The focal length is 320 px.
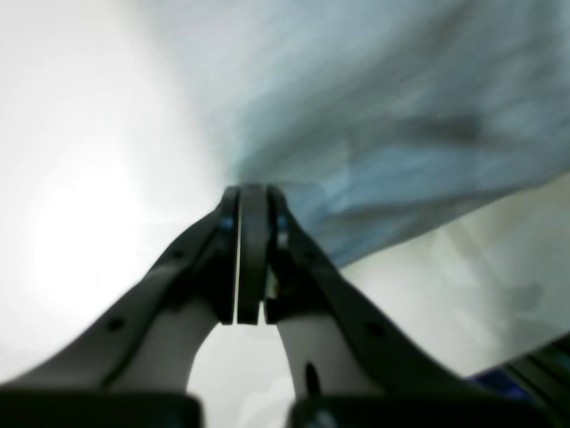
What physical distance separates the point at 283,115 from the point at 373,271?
0.293 feet

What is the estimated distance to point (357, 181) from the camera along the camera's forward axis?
0.490 feet

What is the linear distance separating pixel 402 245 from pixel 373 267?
0.057ft

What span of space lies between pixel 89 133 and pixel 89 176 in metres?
0.019

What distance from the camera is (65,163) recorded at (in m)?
0.138

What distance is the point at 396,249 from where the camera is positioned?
16.6 centimetres

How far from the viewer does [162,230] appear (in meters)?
0.151

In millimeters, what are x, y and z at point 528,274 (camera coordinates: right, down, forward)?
(131, 33, 187)

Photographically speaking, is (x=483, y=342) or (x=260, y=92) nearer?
(x=260, y=92)

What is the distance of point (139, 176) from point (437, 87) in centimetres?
13.9

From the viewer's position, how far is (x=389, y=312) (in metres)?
0.178

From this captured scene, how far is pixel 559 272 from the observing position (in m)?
0.189

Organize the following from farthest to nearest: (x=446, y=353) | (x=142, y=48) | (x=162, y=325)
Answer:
(x=446, y=353), (x=142, y=48), (x=162, y=325)

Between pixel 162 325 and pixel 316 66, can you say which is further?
pixel 316 66

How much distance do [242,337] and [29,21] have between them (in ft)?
0.571

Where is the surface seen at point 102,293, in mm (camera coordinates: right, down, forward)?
(-92, 40, 154)

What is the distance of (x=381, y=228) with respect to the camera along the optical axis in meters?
0.155

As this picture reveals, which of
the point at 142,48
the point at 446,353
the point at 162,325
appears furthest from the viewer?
the point at 446,353

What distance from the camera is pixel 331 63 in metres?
0.138

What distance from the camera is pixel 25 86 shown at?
0.425 feet

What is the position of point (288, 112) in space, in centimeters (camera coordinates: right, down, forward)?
(0.1, -4.3, 14.0)

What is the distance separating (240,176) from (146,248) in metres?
0.059
